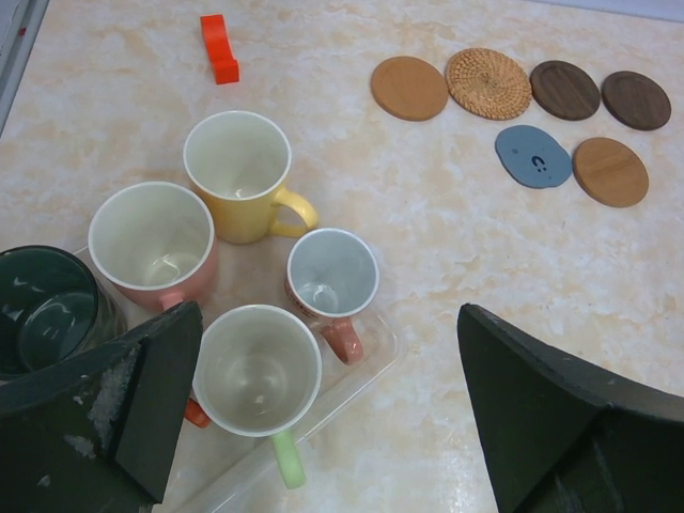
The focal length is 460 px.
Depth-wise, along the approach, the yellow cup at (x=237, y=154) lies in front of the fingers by 241 mm.
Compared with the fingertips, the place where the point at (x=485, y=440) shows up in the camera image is lower.
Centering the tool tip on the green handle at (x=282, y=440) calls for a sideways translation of 27 mm left.
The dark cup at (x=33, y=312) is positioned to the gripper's left.
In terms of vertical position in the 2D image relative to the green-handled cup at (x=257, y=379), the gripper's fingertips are further up.
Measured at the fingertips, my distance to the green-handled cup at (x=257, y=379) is 255 mm.
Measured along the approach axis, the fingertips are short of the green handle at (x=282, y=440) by 15 mm.
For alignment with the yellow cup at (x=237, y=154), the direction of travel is left.
